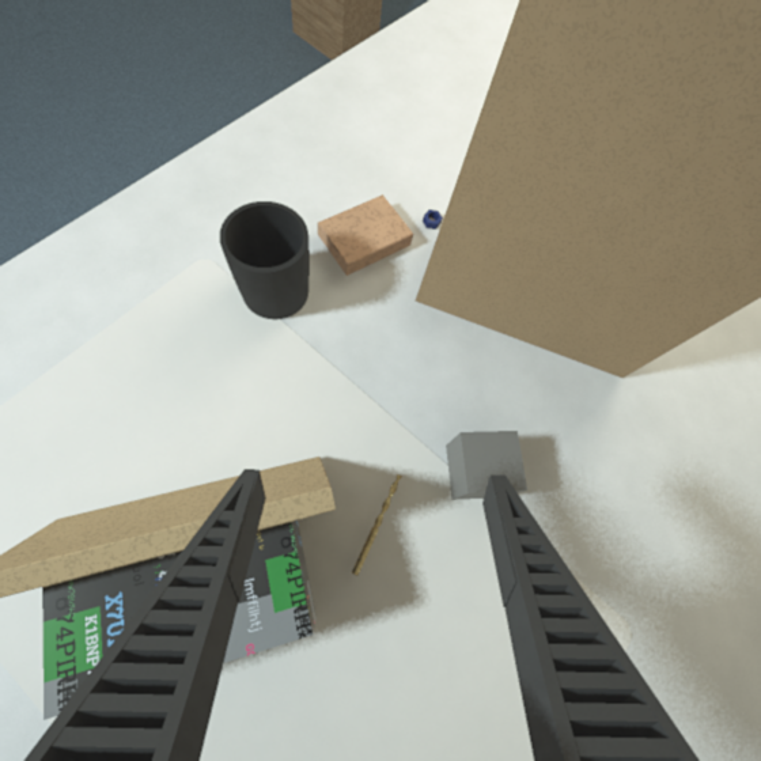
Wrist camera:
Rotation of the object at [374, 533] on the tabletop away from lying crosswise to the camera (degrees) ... 64
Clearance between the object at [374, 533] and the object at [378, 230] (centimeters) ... 14.2
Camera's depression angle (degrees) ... 68
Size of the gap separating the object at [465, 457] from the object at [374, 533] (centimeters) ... 2.9
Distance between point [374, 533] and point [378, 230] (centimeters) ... 20.3
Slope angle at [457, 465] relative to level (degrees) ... 90
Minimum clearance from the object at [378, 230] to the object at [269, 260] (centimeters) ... 2.5
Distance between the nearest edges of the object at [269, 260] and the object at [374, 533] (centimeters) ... 12.5
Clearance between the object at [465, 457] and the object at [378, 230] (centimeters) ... 13.6
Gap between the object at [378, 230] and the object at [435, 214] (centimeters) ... 2.0
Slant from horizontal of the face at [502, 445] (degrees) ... 0
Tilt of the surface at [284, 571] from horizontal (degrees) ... 0
